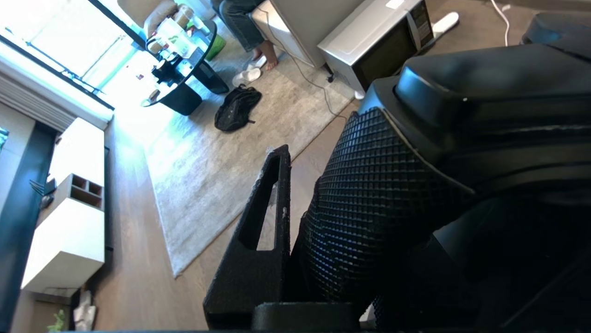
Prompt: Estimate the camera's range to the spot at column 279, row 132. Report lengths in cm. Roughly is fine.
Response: 200 cm

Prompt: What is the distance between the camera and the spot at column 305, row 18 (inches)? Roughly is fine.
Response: 64 in

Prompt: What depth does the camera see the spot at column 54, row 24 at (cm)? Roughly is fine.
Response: 354 cm

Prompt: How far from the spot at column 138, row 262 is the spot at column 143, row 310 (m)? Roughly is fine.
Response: 0.37 m

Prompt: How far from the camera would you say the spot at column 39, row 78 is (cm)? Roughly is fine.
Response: 339 cm

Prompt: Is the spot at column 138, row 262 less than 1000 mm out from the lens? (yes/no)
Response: no

